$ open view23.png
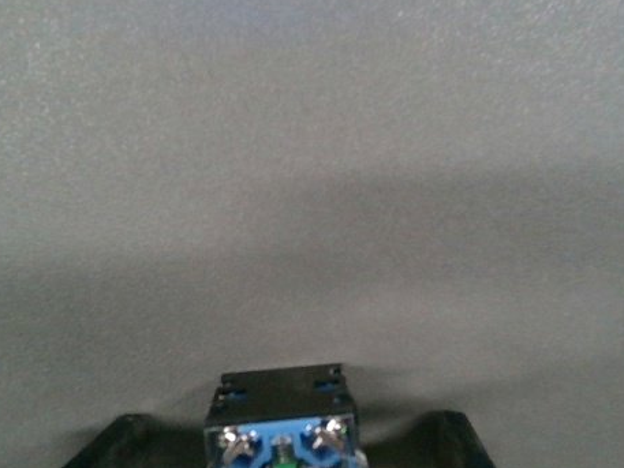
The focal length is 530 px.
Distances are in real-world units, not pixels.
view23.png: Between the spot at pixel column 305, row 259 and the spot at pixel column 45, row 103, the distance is 73mm.
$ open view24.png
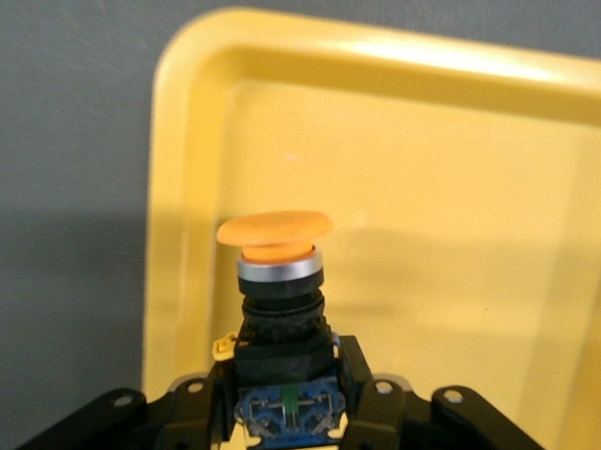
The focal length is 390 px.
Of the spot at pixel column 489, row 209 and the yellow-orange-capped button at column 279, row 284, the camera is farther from the spot at pixel column 489, row 209.
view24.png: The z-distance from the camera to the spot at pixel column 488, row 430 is 93mm.
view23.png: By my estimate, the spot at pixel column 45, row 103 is 126mm from the camera.
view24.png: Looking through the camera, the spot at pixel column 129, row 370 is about 226mm away.
